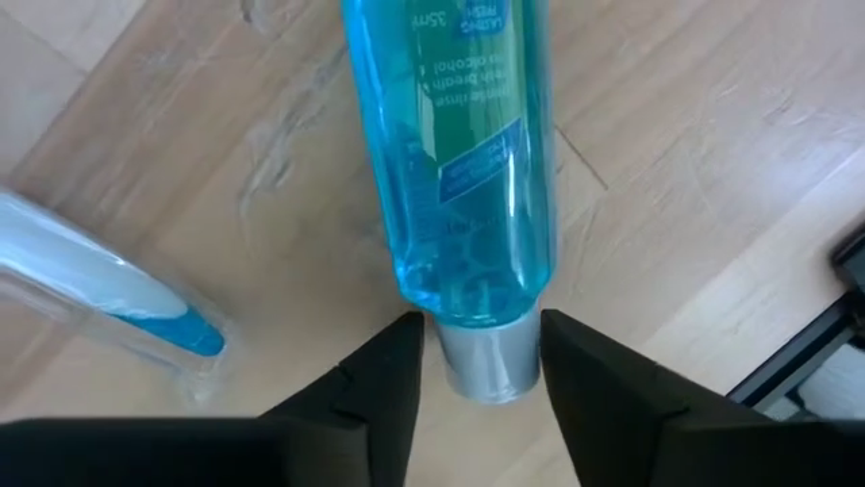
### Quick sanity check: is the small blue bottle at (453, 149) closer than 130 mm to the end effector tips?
Yep

